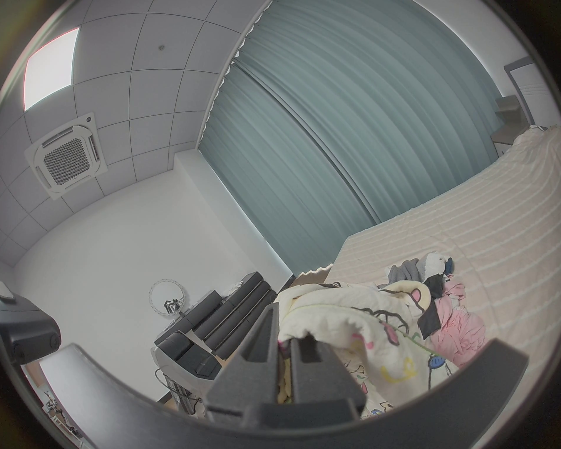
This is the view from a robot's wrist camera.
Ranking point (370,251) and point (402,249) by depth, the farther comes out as point (370,251).
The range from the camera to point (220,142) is 2.04 meters.
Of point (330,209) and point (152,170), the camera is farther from point (152,170).
